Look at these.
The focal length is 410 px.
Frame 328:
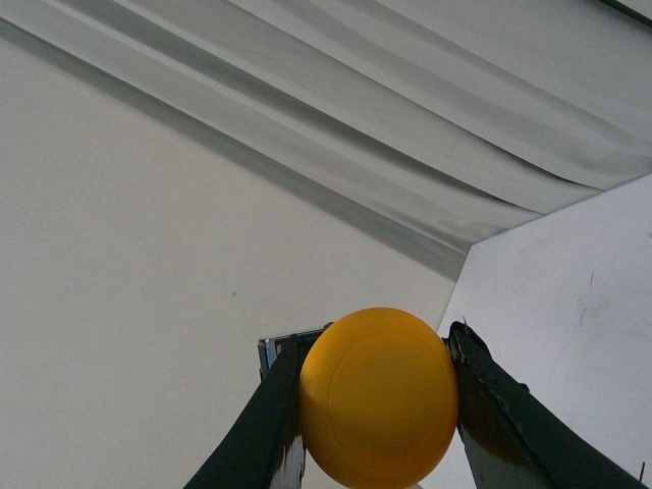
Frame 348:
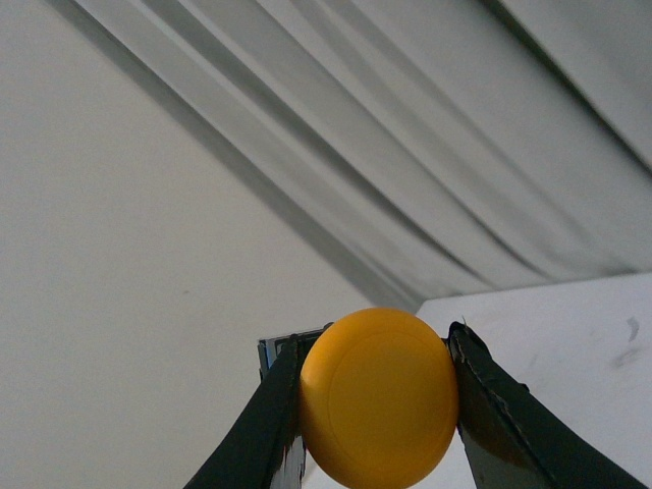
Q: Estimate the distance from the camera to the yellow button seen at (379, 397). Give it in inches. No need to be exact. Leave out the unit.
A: 3
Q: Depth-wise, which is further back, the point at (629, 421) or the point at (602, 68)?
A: point at (629, 421)
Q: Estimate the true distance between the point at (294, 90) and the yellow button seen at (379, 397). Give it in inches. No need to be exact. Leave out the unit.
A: 22
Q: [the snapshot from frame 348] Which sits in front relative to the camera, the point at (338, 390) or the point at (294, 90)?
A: point at (338, 390)
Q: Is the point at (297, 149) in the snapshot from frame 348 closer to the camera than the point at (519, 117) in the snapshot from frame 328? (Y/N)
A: N
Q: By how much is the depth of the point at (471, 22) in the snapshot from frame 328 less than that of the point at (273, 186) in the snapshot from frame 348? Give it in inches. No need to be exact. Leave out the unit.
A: 19
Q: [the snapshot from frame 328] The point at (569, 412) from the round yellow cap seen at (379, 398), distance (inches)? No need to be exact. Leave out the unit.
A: 19
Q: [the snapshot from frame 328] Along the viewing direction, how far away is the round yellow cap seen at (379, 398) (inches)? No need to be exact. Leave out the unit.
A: 3
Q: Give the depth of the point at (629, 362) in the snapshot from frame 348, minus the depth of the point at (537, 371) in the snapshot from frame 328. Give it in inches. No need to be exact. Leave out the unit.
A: -4
